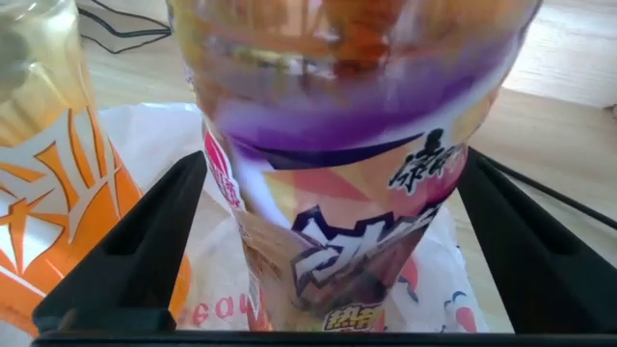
Operator: hey which is further back, the surface at [22, 234] or the surface at [492, 155]
Robot: the surface at [492, 155]
Operator: Given 6 inches, is the orange bottle at [58, 193] nearer the camera than that?
Robot: yes
Operator: Of the surface at [145, 173] and the surface at [67, 291], which sits deeper in the scene?
Robot: the surface at [145, 173]
Operator: Say whether the surface at [59, 163] is located less than 6 inches from the camera that shot this.
Robot: yes
Operator: Check if the surface at [174, 93] is closer to camera than the surface at [38, 200].
Robot: no
